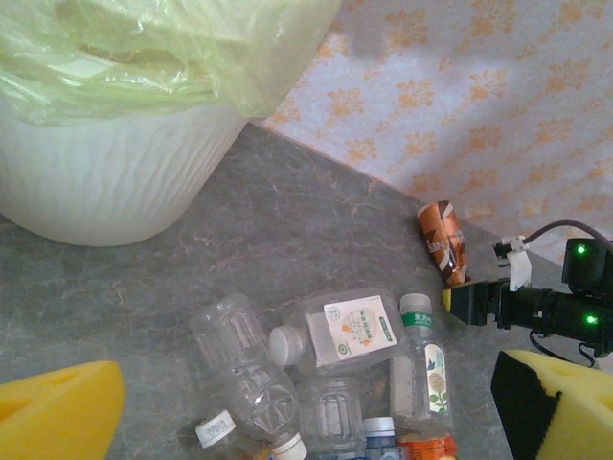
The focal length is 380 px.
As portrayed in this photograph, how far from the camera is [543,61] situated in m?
0.468

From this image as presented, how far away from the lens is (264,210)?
49.9 cm

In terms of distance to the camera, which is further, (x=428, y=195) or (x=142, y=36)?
(x=428, y=195)

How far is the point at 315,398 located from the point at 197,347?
126 mm

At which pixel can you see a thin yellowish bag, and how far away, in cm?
[144, 49], 16.6 cm

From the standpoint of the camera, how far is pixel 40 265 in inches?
13.35

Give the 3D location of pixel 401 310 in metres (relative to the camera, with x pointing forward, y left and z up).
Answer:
(0.509, -0.135, -0.107)

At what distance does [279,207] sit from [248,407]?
0.866 feet

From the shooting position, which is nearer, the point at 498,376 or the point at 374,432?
the point at 498,376

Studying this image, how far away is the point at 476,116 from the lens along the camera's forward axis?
21.35 inches

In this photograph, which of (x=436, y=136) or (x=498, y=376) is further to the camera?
(x=436, y=136)

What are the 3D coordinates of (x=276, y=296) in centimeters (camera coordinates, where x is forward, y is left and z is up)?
(44.7, 3.0, -7.8)

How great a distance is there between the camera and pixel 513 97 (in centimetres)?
51.2

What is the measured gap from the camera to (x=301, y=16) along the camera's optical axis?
0.625 feet

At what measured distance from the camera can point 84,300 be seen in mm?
344

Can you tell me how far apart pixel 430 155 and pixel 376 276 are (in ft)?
0.728

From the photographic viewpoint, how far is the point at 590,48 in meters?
0.450

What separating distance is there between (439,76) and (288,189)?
0.251 metres
